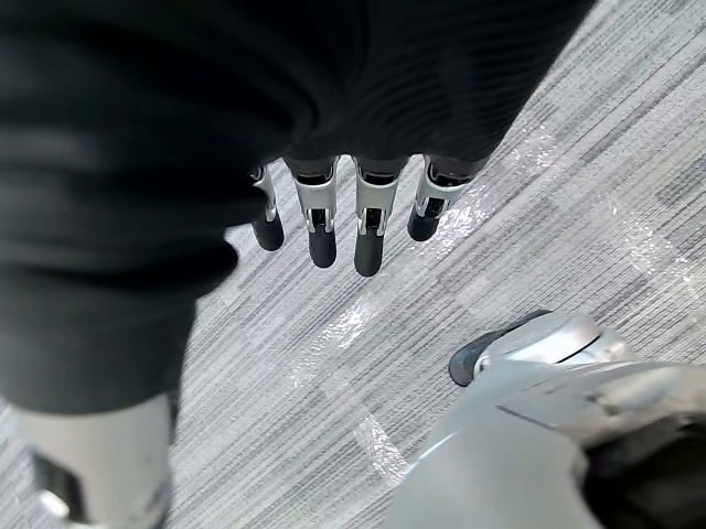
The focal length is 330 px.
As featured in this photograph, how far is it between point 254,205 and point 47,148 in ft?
0.092

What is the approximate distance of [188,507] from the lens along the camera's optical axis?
743 mm

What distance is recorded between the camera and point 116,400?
0.212ft

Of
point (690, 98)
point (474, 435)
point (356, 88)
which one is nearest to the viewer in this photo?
point (356, 88)

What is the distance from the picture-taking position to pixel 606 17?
478 millimetres

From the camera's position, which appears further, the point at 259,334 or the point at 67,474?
the point at 259,334

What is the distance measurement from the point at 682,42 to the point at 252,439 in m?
0.960

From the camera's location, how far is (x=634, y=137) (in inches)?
18.19

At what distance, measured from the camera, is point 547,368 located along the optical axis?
0.215 metres

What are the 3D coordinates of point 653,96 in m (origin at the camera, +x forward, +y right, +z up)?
(0.456, 0.437, 0.253)

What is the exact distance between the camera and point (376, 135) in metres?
0.073

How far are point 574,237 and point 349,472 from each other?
53.3 centimetres

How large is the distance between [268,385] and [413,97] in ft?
2.194

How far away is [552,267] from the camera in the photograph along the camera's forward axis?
49.2cm

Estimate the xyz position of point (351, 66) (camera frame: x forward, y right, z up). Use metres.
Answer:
(0.053, 0.001, 0.034)

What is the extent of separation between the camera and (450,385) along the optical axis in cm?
53.1

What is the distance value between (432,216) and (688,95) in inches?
22.30

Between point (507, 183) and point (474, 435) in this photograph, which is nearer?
point (474, 435)

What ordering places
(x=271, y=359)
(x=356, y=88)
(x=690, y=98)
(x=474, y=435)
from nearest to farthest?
(x=356, y=88), (x=474, y=435), (x=690, y=98), (x=271, y=359)

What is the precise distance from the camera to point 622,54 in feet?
1.544

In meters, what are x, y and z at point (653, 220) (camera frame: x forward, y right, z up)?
(0.453, 0.429, 0.077)

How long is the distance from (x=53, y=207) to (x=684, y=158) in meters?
0.659

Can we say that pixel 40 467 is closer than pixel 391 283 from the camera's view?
Yes
